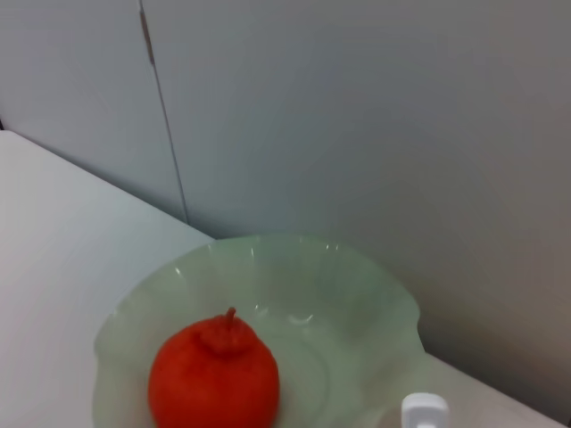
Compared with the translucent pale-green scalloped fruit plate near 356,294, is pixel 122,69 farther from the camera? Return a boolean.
True
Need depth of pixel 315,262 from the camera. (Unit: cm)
Approximately 43.7 cm.
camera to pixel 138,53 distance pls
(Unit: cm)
Approximately 49.8 cm.
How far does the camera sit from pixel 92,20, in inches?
Approximately 20.4 in.
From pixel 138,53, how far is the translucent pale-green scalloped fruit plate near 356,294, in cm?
Approximately 29.4 cm.
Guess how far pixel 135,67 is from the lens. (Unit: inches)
Approximately 20.1 in.
